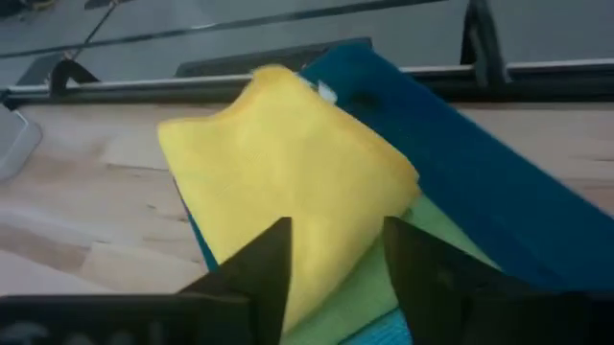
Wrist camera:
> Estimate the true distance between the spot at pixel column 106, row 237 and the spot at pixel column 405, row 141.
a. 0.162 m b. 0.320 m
b. 0.320 m
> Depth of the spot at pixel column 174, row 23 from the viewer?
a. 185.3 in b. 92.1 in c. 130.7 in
b. 92.1 in
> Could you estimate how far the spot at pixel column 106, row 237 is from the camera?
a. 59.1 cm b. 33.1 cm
b. 33.1 cm
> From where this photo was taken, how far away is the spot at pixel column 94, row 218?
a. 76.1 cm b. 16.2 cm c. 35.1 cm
c. 35.1 cm
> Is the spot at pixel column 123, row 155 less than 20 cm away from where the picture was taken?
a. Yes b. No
b. No
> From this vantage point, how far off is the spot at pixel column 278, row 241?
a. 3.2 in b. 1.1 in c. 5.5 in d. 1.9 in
a. 3.2 in
